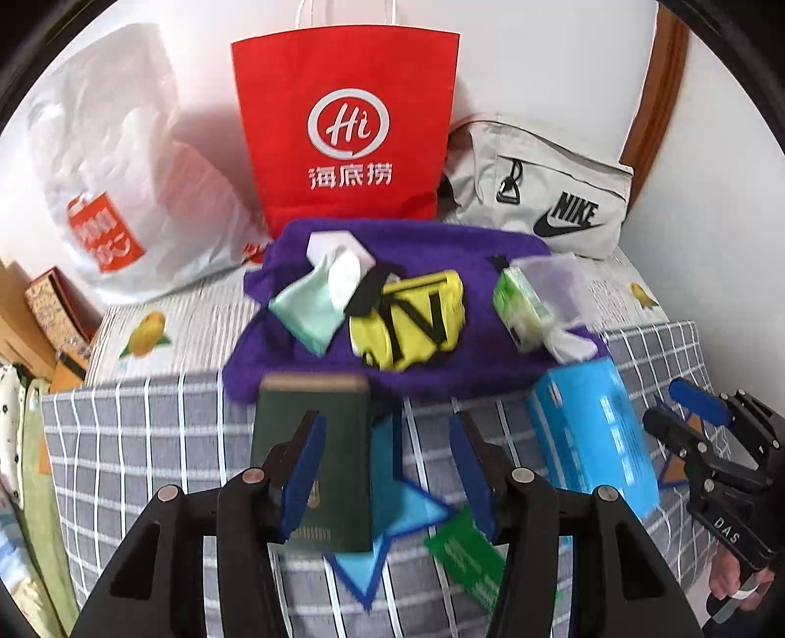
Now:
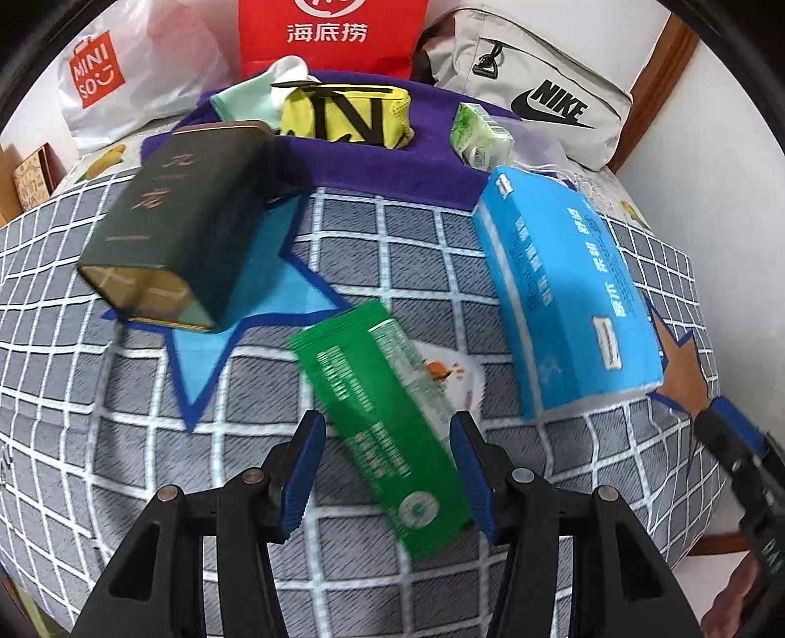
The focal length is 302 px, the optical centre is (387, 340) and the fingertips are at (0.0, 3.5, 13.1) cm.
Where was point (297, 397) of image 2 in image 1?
[436, 573]
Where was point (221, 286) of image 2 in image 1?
[367, 525]
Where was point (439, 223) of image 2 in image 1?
[502, 414]
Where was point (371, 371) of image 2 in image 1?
[478, 551]
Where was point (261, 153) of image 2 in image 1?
[367, 410]
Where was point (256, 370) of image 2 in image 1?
[406, 566]
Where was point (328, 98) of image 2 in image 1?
[393, 304]
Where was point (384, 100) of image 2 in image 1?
[441, 292]
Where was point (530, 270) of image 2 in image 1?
[573, 468]
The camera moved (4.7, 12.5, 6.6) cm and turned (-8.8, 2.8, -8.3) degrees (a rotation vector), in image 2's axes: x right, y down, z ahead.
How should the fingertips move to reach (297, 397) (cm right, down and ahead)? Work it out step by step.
In image 1: (436, 573)
Lens distortion: too large to triangulate
Depth ≈ 13.9 cm
Right of the camera ≈ -4.4 cm
Down from the camera ≈ 2.7 cm
Offset = (right, down, depth) − fingertips = (-4.4, 2.7, 13.9) − (0.0, 3.5, 13.1) = (-4.4, -0.8, 0.8) cm
Between the fingers? maybe
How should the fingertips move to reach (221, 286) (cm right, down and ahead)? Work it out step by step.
In image 1: (367, 525)
Lens distortion: too large to triangulate
Depth ≈ 13.8 cm
Right of the camera ≈ -8.6 cm
Down from the camera ≈ -2.8 cm
Offset = (right, down, depth) − fingertips = (-8.6, -2.8, 13.8) − (0.0, 3.5, 13.1) = (-8.6, -6.3, 0.7) cm
Between the fingers? no
